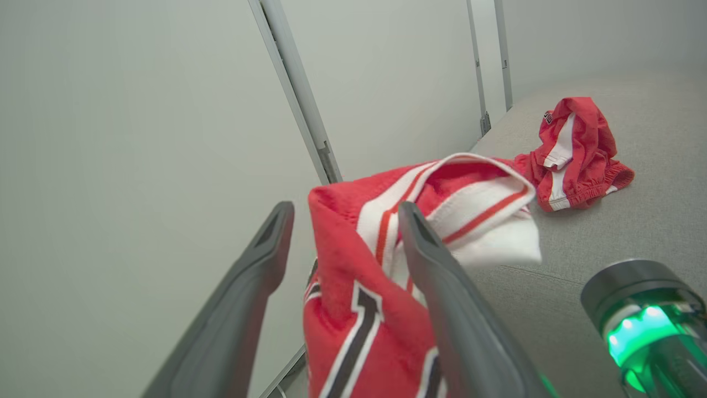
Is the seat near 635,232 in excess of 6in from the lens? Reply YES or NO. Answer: YES.
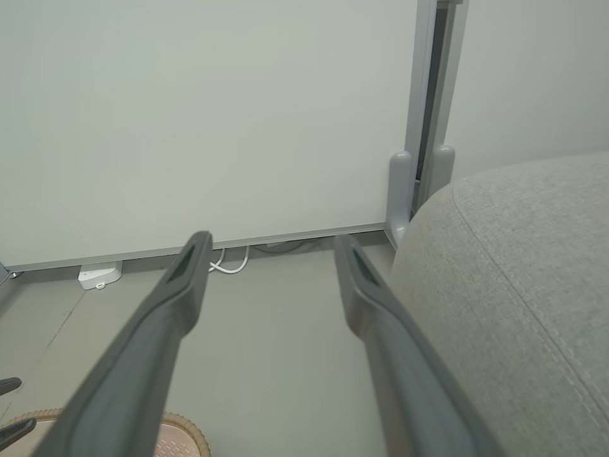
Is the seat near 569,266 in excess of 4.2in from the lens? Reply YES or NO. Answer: YES.
